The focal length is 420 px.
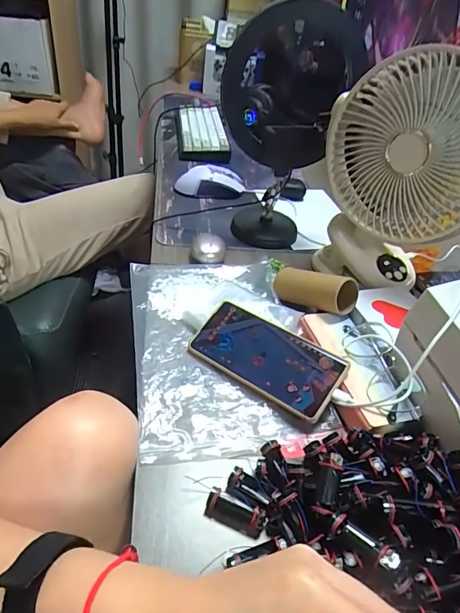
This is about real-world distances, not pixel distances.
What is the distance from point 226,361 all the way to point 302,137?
34.1cm

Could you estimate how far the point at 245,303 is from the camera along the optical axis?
20.31 inches

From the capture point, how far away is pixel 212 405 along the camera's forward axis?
42.1cm

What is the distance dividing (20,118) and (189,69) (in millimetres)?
548

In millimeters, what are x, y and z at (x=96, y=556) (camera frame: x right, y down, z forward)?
(-78, 146, 232)

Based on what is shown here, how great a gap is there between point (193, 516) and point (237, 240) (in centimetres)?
43.2

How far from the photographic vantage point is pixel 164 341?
0.482m

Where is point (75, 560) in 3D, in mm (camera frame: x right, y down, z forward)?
(-88, 145, 227)

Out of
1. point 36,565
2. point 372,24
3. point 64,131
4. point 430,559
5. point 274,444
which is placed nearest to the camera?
point 36,565

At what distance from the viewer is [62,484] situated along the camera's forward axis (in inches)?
11.92

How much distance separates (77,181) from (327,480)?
1.247 metres

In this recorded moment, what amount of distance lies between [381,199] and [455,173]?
81mm

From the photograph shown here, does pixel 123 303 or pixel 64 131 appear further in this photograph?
pixel 123 303

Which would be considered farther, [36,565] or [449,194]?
[449,194]

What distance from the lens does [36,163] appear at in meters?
1.336

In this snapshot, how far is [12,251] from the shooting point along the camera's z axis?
3.363 ft

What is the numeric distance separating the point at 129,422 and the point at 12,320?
70.7 centimetres

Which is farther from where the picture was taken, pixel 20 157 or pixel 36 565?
pixel 20 157

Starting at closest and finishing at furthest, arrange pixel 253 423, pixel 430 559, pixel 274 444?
1. pixel 430 559
2. pixel 274 444
3. pixel 253 423

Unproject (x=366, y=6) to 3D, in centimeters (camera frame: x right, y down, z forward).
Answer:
(28.6, -63.2, 96.0)

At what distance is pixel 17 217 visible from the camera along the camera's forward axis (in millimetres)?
1037

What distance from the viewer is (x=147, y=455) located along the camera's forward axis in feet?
1.212

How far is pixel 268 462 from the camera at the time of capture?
0.364m
